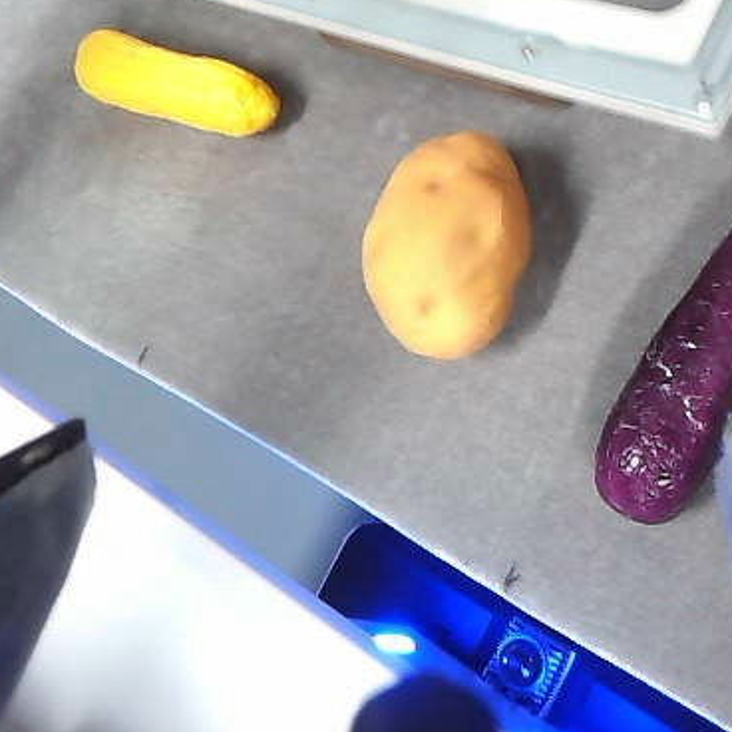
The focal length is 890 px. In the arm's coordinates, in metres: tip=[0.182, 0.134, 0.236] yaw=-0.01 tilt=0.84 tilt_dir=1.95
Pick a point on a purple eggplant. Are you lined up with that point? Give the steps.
Purple eggplant: pixel (665, 422)
Going straight down, the gripper lands at: (642, 564)
Gap right in the image ≈ 0.017 m
Gap up in the image ≈ 0.042 m
Image right, in the arm's axes = (cos(yaw), sin(yaw)) = (cos(-0.01), sin(-0.01)) = (1.000, -0.010)
Image up, in the arm's axes = (-sin(yaw), cos(yaw)) = (0.010, 1.000)
Move = gap right · image right + gap up · image up = 0.017 · (1.000, -0.010) + 0.042 · (0.010, 1.000) = (0.017, 0.042) m
Goal = tip + move = (0.182, 0.134) + (0.017, 0.042) = (0.199, 0.176) m
Length of the move = √(0.017² + 0.042²) = 0.045 m
Lined up (within 0.02 m)? 0.045 ≥ 0.02, so no
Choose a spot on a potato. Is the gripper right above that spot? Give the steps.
Potato: pixel (448, 227)
Going straight down, the gripper lands at: (642, 564)
Gap right in the image ≈ -0.053 m
Gap up in the image ≈ 0.116 m
Image right, in the arm's axes = (cos(yaw), sin(yaw)) = (cos(-0.01), sin(-0.01)) = (1.000, -0.010)
Image up, in the arm's axes = (-sin(yaw), cos(yaw)) = (0.010, 1.000)
Move = gap right · image right + gap up · image up = -0.053 · (1.000, -0.010) + 0.116 · (0.010, 1.000) = (-0.052, 0.117) m
Goal = tip + move = (0.182, 0.134) + (-0.052, 0.117) = (0.130, 0.251) m
Length of the move = √((-0.052)² + 0.117²) = 0.128 m
Lined up (within 0.02 m)? 0.128 ≥ 0.02, so no
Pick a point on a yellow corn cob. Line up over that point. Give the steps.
Yellow corn cob: pixel (126, 72)
Going straight down, the gripper lands at: (642, 564)
Gap right in the image ≈ -0.240 m
Gap up in the image ≈ 0.247 m
Image right, in the arm's axes = (cos(yaw), sin(yaw)) = (cos(-0.01), sin(-0.01)) = (1.000, -0.010)
Image up, in the arm's axes = (-sin(yaw), cos(yaw)) = (0.010, 1.000)
Move = gap right · image right + gap up · image up = -0.240 · (1.000, -0.010) + 0.247 · (0.010, 1.000) = (-0.238, 0.249) m
Goal = tip + move = (0.182, 0.134) + (-0.238, 0.249) = (-0.056, 0.383) m
Length of the move = √((-0.238)² + 0.249²) = 0.344 m
Lined up already (within 0.02 m)? 0.344 ≥ 0.02, so no
